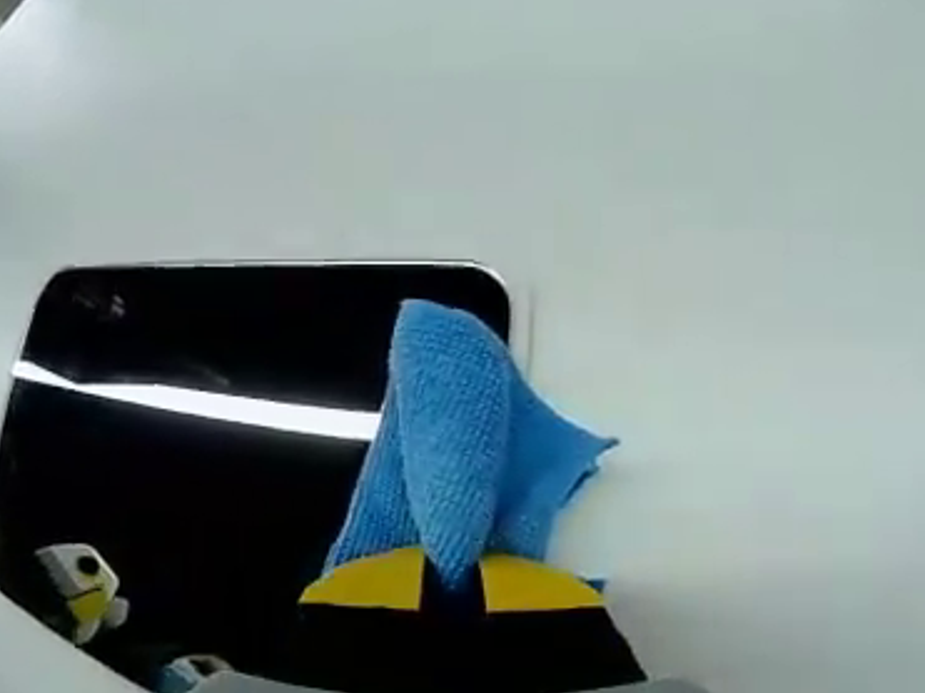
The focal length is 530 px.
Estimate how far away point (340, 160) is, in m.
0.198
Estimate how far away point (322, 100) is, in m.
0.215
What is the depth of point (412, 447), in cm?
11.3
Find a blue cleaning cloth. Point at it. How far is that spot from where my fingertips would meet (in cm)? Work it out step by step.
Where the fingertips would meet: at (469, 531), depth ~ 12.8 cm
Blue cleaning cloth: at (474, 469), depth ~ 10.8 cm
Forward = object depth - fingertip depth = 10.8 - 12.8 = -2.0 cm
Right of the fingertips ~ -0.1 cm
Down from the fingertips ~ -2.3 cm
Straight-line distance = sqrt(forward**2 + right**2 + down**2) = sqrt((-2.0)**2 + (-0.1)**2 + (-2.3)**2) = 3.0 cm
